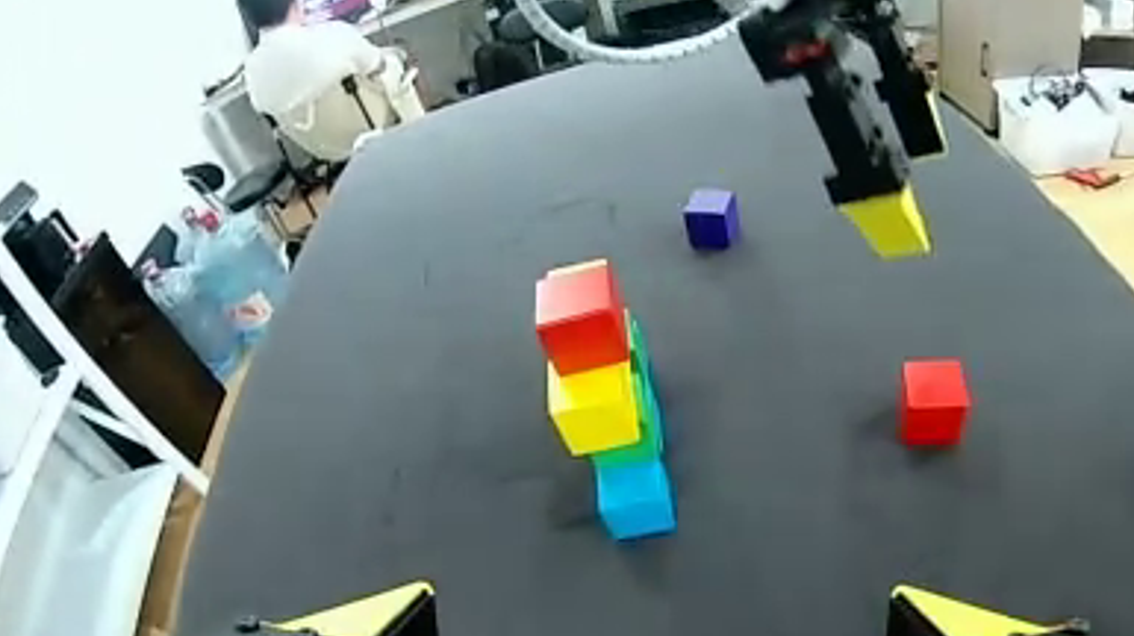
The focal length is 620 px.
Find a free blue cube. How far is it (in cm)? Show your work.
Position in the image: (634, 490)
Opposite edges: (598, 504), (670, 493)
Span in pixels = √((670 - 598)² + (504 - 493)²) = 73 px
Physical span ≈ 3.4 cm
Depth = focal length · physical span / span in pixels = 620 · 3.4 / 73 = 28.9 cm
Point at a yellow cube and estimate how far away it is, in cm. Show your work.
Position in the image: (593, 401)
Opposite edges: (549, 411), (637, 407)
Span in pixels = √((637 - 549)² + (411 - 407)²) = 88 px
Physical span ≈ 3.5 cm
Depth = focal length · physical span / span in pixels = 620 · 3.5 / 88 = 24.7 cm
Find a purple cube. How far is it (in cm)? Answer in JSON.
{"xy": [711, 222], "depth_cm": 41.9}
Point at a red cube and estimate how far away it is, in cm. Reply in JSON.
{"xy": [935, 401], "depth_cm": 27.9}
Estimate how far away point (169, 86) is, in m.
1.87
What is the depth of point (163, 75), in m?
1.82
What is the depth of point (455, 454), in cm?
35.6
